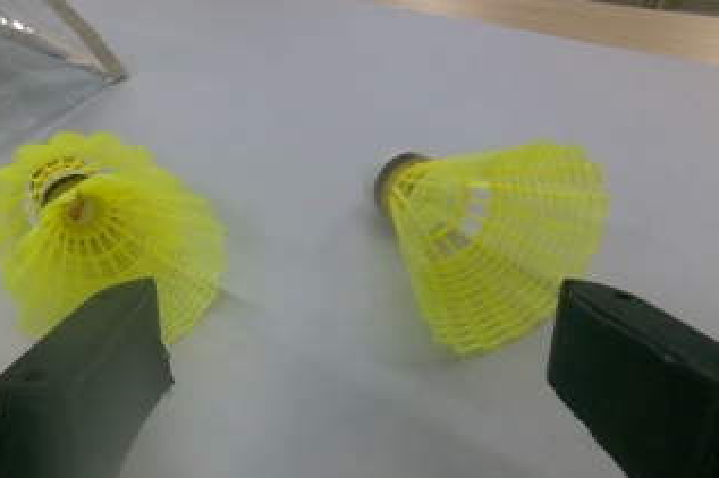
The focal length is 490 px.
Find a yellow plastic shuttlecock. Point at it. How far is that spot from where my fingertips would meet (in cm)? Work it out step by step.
Where the fingertips would meet: at (349, 300), depth ≈ 11.2 cm
Yellow plastic shuttlecock: at (495, 211), depth ≈ 16.9 cm
Ahead = object depth - fingertip depth = 16.9 - 11.2 = 5.7 cm
Right of the fingertips ≈ 5.5 cm
Down from the fingertips ≈ -2.7 cm
Total distance = √(ahead² + right² + down²) = √(5.7² + 5.5² + (-2.7)²) = 8.4 cm
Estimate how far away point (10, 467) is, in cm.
6.4
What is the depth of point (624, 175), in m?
0.195
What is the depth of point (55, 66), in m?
0.320
